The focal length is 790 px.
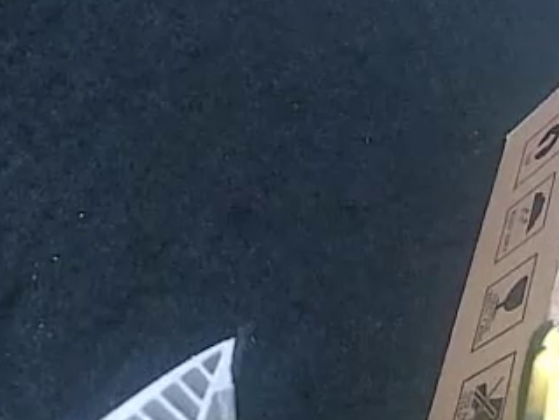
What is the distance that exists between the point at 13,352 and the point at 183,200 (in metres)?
0.06

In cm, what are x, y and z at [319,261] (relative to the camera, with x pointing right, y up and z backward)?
(1.1, -1.5, -22.4)

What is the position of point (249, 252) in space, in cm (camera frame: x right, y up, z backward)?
(-0.8, -1.2, -21.6)

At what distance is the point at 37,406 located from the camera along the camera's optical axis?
0.580ft

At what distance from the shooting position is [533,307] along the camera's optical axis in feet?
0.63

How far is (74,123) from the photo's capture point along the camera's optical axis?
0.21 metres

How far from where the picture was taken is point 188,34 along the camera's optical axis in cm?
24.4

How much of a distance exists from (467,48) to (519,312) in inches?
5.21

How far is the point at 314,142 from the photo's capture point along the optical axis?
0.24m

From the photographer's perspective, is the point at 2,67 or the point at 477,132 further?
the point at 477,132

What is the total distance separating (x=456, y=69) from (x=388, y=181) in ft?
0.21

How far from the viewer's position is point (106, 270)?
19.8cm

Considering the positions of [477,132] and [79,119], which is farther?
[477,132]

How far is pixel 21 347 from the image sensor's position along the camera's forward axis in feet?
0.59

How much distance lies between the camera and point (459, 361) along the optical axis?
21.5 cm

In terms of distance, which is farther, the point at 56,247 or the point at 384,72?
the point at 384,72

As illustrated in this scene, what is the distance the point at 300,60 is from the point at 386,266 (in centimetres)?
7.4

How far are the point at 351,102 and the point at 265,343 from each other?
0.09 meters

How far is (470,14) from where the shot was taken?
30.7 centimetres

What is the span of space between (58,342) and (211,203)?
56 mm

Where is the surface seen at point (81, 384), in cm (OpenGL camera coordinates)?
(-4.5, -3.9, -18.3)
